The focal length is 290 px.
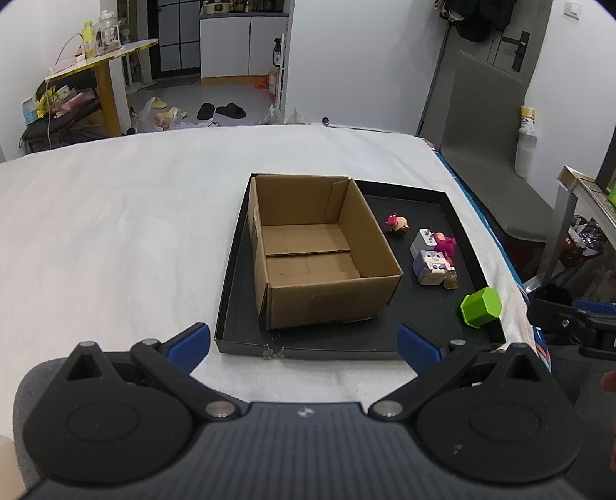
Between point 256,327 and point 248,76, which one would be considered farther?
point 248,76

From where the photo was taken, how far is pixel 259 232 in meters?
0.34

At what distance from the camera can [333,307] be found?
0.33 m

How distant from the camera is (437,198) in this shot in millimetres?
572

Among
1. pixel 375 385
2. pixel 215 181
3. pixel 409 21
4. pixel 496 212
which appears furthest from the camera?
pixel 409 21

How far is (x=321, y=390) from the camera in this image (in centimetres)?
31.9

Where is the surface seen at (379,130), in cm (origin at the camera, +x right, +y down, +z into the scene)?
(47.9, -84.0, 171.0)

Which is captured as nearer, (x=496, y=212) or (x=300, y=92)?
(x=496, y=212)

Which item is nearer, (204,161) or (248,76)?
(204,161)

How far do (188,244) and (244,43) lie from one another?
8.364ft

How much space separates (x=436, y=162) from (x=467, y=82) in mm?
381

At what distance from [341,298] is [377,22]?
1639 mm

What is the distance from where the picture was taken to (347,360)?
1.124 ft

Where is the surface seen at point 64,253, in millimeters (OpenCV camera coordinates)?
(-448, -10, 395)

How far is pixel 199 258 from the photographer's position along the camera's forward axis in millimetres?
426

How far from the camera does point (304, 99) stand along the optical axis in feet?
5.01

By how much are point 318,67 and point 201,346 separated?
169.2 centimetres

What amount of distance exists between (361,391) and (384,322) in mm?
105

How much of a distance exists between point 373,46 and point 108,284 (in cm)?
169.5

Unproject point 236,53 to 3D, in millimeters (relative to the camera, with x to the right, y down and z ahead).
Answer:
(-646, -1900, 2117)

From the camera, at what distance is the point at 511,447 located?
0.04 meters

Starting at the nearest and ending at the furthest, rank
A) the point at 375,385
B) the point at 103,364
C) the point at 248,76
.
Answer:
the point at 103,364 < the point at 375,385 < the point at 248,76

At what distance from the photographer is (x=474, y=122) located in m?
0.81
